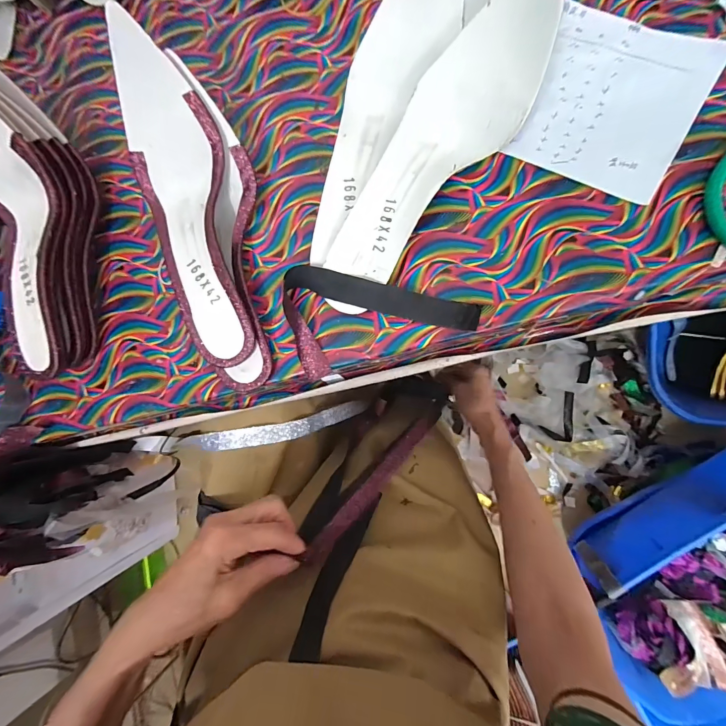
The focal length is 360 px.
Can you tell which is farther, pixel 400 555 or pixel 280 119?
pixel 400 555

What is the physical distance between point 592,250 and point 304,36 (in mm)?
326

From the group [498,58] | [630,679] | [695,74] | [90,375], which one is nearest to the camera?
[498,58]

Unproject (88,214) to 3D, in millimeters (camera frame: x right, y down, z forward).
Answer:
(-264, -142, 342)

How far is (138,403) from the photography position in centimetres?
34.3

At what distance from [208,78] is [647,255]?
0.429 metres

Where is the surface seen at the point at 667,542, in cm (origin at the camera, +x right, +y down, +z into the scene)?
(52.9, 31.3, 61.7)

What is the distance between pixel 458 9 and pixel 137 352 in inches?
15.33

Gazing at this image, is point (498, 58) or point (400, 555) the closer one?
point (498, 58)

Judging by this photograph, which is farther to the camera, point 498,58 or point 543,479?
point 543,479

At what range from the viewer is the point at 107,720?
0.270m

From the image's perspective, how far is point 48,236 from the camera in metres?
0.314

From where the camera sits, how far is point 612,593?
23.47 inches

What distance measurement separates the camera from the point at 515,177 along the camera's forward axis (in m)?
0.297

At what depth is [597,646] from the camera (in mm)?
304

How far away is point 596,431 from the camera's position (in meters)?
0.894

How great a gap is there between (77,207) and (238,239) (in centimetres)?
16.0

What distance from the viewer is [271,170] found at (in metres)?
0.331

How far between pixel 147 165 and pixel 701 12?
465 millimetres

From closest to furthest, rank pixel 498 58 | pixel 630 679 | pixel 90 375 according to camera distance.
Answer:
1. pixel 498 58
2. pixel 90 375
3. pixel 630 679

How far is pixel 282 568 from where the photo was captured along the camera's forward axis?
298mm

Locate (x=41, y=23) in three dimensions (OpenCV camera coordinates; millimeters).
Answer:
(-354, -374, 393)

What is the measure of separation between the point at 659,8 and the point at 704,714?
1211 mm
